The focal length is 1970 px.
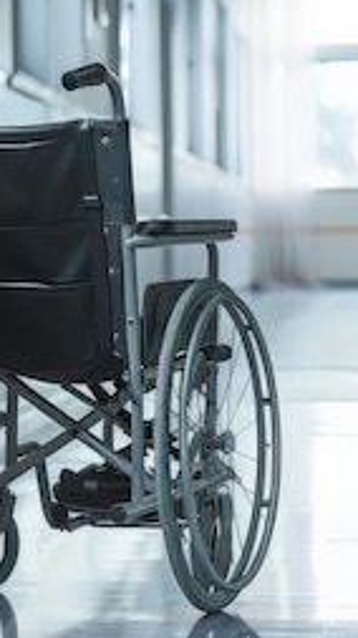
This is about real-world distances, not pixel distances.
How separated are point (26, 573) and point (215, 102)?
41.2 feet

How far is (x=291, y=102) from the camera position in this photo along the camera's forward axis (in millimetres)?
18947

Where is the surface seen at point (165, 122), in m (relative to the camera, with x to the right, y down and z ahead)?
(-0.08, -1.17, 11.63)

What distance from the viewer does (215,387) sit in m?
2.86

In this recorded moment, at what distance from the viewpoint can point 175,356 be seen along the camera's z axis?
8.65ft

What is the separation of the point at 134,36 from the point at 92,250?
811cm

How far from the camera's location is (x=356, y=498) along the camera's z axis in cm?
395

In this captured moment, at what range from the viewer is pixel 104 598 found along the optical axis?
2.97 m

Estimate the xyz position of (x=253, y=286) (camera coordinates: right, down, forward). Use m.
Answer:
(0.71, -0.32, 18.85)

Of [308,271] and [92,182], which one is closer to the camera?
[92,182]

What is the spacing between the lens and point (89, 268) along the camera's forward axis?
2731 mm

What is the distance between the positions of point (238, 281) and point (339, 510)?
44.0 ft

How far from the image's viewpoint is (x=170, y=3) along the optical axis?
11.8 metres

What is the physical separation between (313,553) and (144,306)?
666 millimetres

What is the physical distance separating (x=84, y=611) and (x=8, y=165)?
0.66 m

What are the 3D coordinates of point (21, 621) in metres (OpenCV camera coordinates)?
(-0.22, 0.42, 2.78)

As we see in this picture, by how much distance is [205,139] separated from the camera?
1433 centimetres

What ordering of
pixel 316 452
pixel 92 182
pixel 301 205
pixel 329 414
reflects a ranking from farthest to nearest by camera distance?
pixel 301 205
pixel 329 414
pixel 316 452
pixel 92 182

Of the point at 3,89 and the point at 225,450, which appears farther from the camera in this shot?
the point at 3,89

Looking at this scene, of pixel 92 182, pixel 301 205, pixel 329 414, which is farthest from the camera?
pixel 301 205

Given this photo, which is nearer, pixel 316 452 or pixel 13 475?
pixel 13 475

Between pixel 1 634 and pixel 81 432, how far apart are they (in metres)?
0.30

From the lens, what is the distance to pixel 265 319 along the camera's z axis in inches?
481
